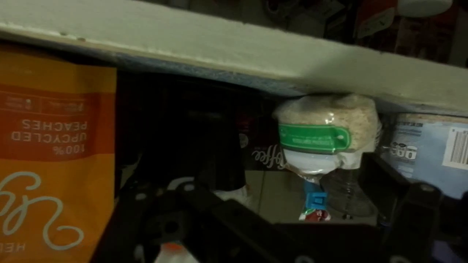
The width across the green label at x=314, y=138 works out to 0.020 metres.
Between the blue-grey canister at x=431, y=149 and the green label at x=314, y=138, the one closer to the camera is the green label.
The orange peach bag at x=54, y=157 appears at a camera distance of 0.165 metres.
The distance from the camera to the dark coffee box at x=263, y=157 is 0.313 metres.
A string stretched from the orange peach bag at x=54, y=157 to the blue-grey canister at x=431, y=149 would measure 0.282 metres.
